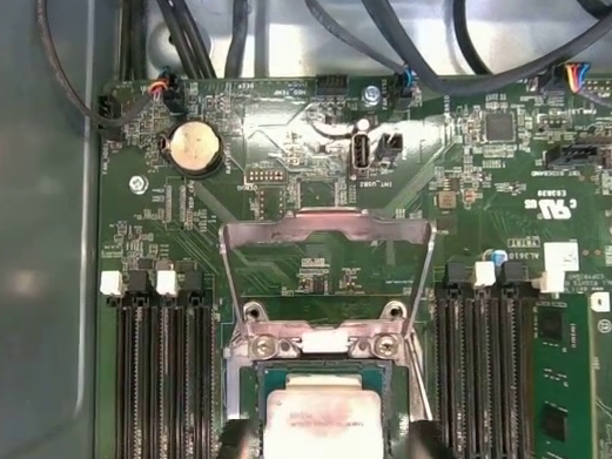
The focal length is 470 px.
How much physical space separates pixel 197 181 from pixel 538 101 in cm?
14.2

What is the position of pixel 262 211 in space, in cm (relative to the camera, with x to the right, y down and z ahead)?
(-1.7, -0.7, 18.7)

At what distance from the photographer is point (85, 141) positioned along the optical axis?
18.3 cm

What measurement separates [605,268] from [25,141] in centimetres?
21.3

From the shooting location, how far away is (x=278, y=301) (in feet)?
0.597

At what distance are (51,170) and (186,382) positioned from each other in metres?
0.091

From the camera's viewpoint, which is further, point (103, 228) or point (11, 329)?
point (103, 228)

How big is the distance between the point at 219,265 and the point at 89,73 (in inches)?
3.64

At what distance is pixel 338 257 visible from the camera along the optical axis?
0.184 meters

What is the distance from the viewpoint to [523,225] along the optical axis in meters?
0.185

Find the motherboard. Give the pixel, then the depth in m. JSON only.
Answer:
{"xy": [493, 203], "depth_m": 0.186}

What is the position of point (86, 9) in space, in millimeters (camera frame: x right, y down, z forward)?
(-86, -86, 186)

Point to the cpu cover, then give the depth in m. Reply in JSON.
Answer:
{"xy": [330, 227], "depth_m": 0.186}

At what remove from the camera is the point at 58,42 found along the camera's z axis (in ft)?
0.542

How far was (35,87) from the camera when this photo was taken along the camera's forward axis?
151mm

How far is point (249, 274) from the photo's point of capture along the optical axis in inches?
7.22

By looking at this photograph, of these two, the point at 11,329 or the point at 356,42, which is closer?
the point at 11,329

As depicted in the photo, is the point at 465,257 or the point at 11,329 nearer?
the point at 11,329

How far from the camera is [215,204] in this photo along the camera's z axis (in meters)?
0.187
